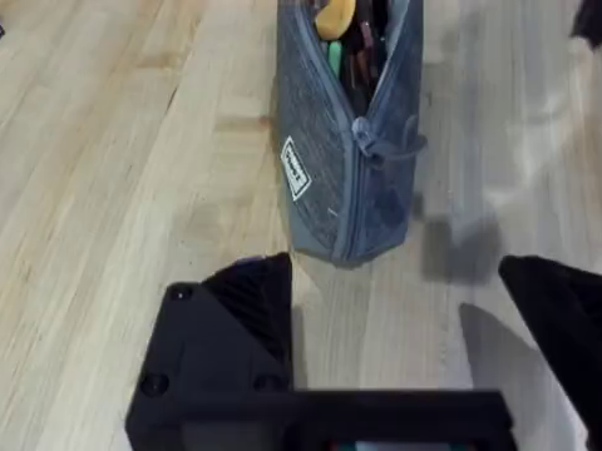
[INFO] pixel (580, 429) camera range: 24.8 centimetres
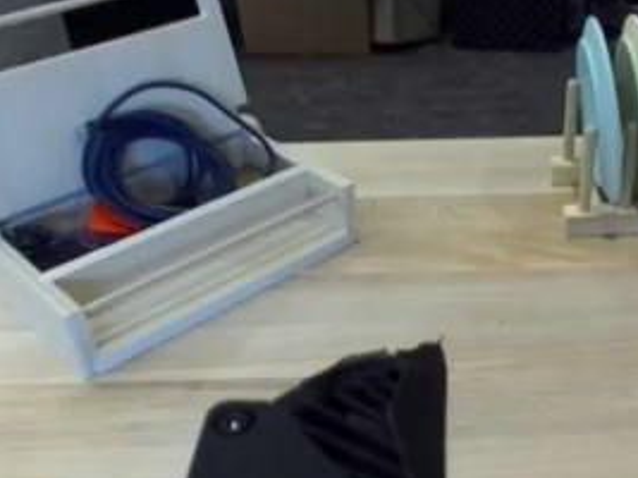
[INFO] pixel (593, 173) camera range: 52.2 centimetres
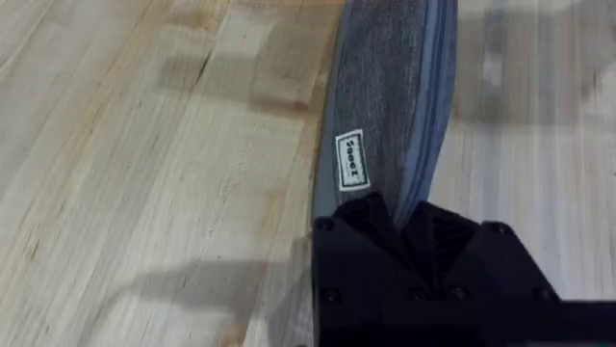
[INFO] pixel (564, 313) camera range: 9.2 centimetres
